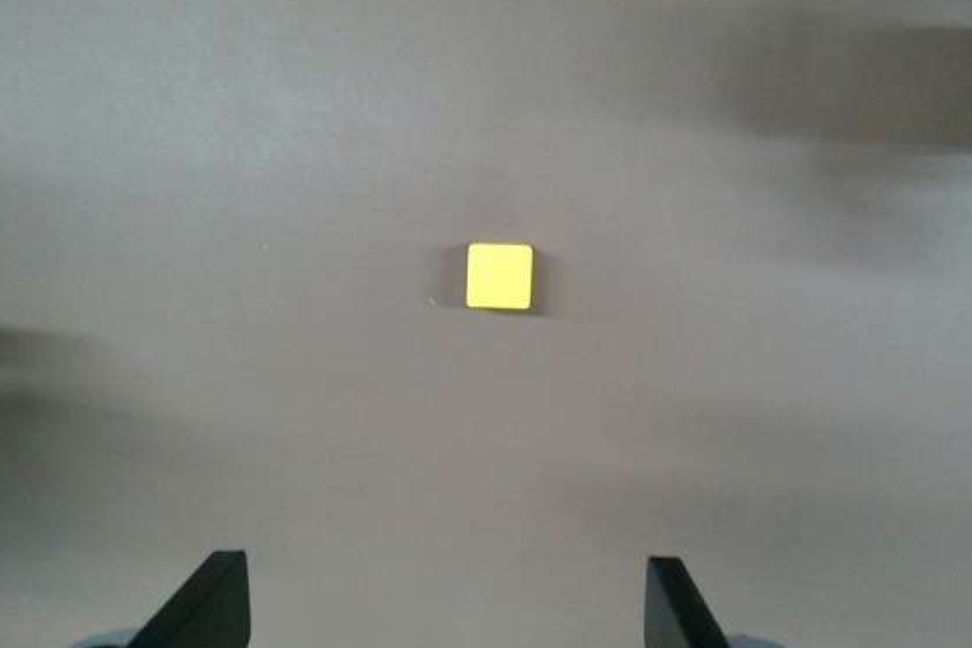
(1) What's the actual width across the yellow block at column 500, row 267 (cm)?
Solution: Approx. 4.9 cm
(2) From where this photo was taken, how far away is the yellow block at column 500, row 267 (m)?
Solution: Approx. 0.527 m
